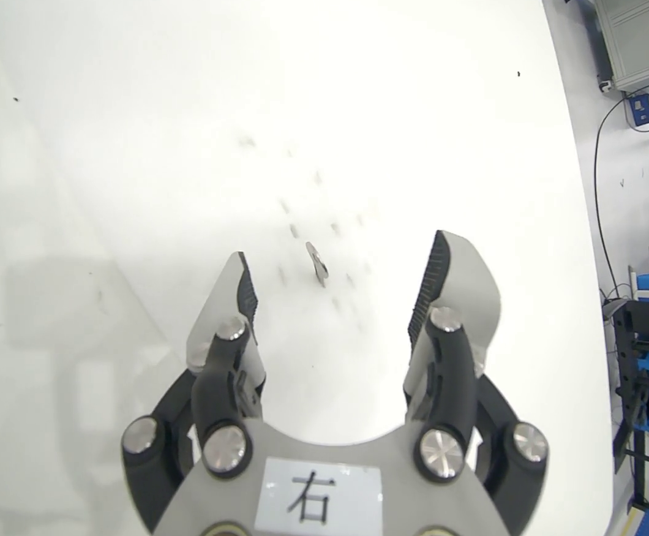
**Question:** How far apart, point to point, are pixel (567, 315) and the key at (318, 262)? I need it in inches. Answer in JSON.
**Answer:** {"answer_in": 10.5}

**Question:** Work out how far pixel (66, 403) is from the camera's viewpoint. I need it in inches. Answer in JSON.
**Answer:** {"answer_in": 4.3}

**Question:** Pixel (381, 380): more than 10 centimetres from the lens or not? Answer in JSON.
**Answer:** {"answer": true}

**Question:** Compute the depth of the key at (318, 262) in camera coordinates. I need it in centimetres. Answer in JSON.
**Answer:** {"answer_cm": 15.6}

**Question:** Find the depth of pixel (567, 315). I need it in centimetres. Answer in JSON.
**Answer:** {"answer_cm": 27.4}

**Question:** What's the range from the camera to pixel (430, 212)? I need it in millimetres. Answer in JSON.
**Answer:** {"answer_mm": 192}

